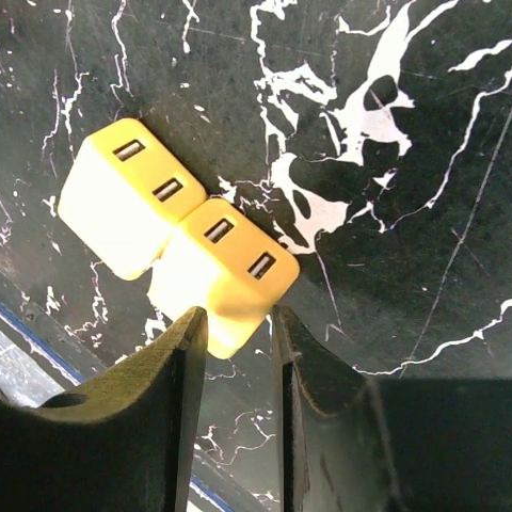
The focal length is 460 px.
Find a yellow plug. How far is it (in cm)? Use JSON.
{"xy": [224, 269], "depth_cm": 14.4}
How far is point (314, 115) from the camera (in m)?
0.12
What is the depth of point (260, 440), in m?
0.26
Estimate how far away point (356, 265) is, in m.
0.14
